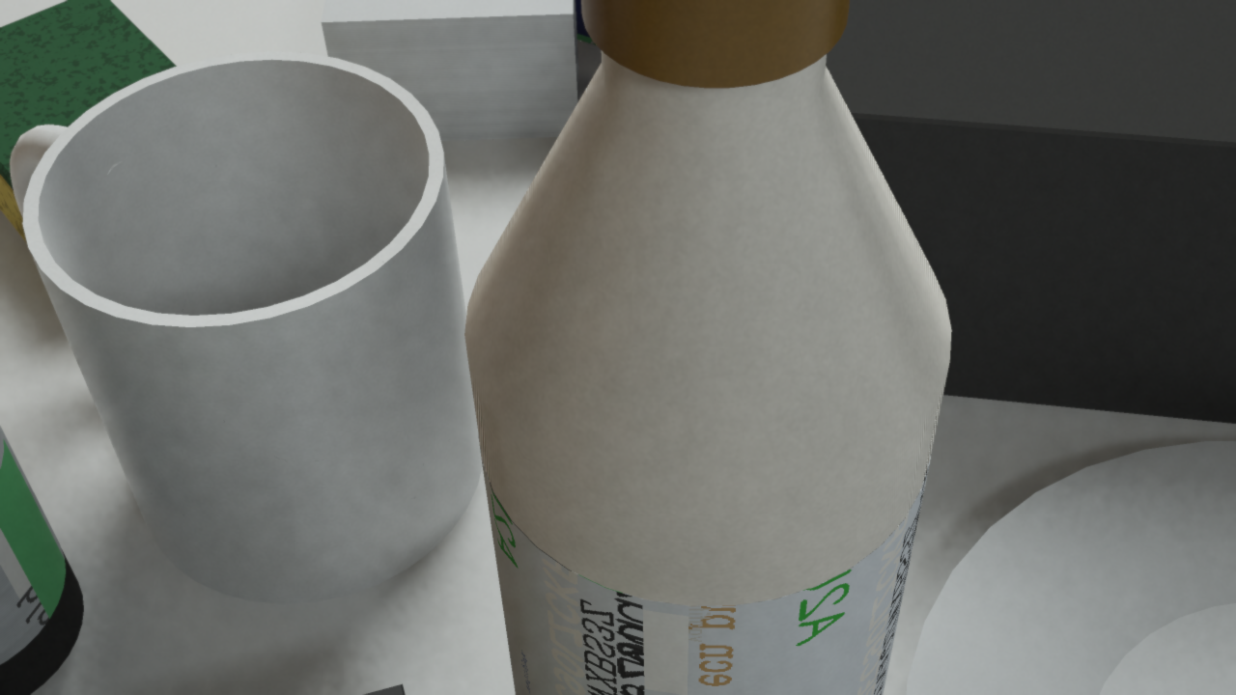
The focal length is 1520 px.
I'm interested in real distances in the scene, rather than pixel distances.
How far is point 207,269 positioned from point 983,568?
19.9cm

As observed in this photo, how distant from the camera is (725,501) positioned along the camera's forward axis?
0.609ft

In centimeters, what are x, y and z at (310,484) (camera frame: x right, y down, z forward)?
(-6.5, 2.9, 32.1)

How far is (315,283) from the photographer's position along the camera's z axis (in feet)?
1.281

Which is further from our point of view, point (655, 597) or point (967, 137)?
point (967, 137)

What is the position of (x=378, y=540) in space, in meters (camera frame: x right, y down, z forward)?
(-0.054, 0.044, 0.344)

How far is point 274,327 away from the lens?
0.287 m

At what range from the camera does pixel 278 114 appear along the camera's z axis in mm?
350

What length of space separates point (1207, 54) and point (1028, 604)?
12.9cm

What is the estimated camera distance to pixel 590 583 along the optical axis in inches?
8.07

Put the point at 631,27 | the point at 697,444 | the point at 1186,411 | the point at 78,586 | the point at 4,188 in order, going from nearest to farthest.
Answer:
the point at 631,27 < the point at 697,444 < the point at 78,586 < the point at 1186,411 < the point at 4,188

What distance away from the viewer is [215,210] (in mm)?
366

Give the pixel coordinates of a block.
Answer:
(468,60)

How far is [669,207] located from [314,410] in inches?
5.99

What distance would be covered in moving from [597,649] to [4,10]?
397 mm

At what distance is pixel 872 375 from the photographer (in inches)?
7.35

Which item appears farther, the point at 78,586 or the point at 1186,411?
the point at 1186,411

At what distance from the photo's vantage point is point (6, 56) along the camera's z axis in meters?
0.439
